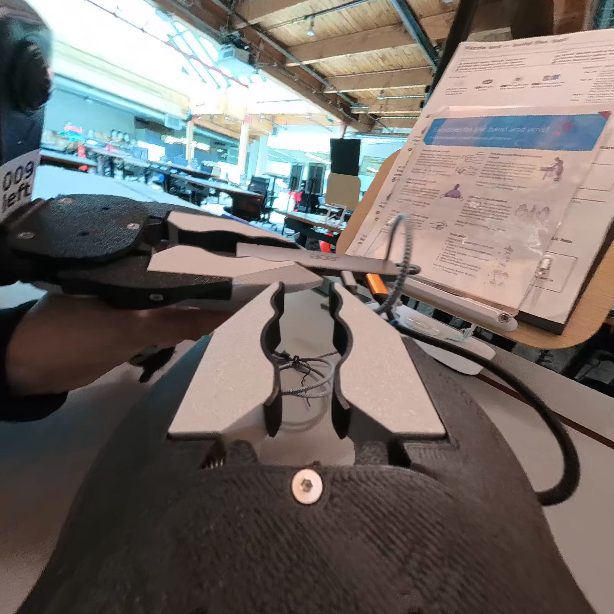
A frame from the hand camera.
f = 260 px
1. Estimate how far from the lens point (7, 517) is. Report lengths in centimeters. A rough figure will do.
I'd say 13 cm.
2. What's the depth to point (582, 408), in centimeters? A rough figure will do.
Looks like 35 cm.
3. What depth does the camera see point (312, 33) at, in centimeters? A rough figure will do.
Looks like 416 cm.
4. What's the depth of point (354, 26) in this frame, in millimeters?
Approximately 4145 mm.
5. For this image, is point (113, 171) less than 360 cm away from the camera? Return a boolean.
false
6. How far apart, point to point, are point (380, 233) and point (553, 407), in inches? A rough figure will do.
Around 13 in, point to point.
